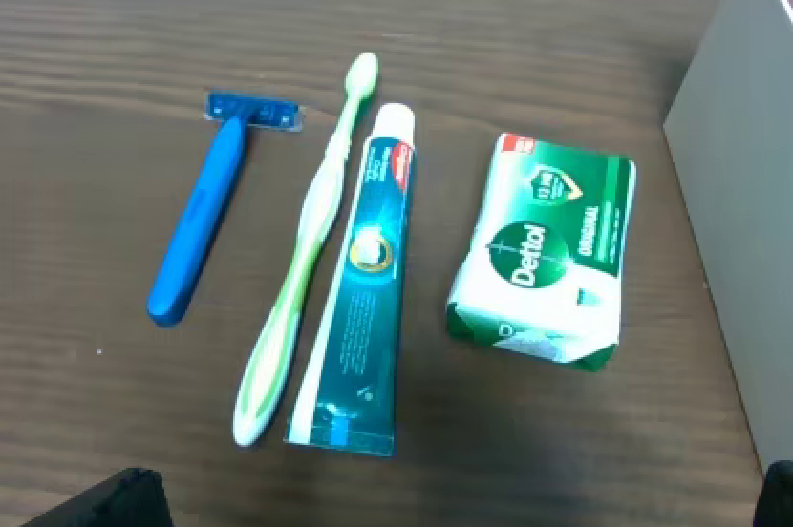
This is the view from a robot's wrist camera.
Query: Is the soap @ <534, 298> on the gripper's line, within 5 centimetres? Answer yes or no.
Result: Yes.
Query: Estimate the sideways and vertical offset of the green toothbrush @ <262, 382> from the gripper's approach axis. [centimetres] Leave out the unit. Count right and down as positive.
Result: -6.0, 4.7
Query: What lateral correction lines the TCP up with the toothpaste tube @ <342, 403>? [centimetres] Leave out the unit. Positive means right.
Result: -3.3
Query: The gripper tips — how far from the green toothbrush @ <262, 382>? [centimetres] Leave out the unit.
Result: 12.2
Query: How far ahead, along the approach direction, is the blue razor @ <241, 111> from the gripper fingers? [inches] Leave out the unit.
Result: 8.2
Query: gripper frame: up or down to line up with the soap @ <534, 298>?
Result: down
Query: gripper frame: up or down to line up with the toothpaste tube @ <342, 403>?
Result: down
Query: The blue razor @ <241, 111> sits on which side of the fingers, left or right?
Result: left
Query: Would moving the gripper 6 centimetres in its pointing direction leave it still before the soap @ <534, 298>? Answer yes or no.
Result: Yes.
